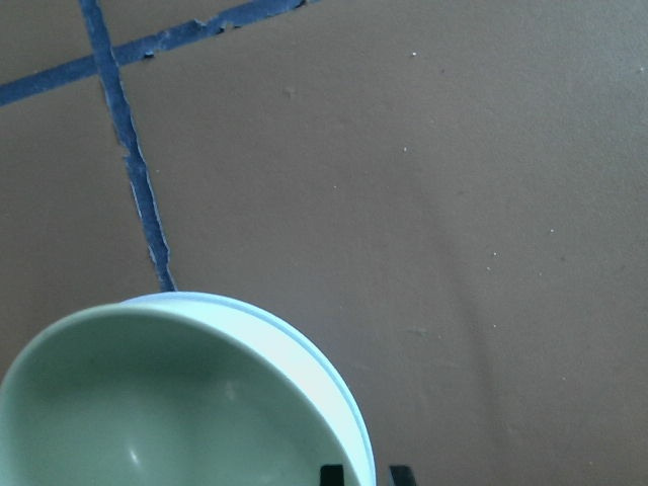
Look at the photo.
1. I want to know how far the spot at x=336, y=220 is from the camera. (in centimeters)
22.1cm.
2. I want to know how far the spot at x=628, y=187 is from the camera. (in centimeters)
21.1cm.
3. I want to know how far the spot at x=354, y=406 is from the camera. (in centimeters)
21.8cm.
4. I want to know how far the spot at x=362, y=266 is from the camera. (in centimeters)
22.0cm.
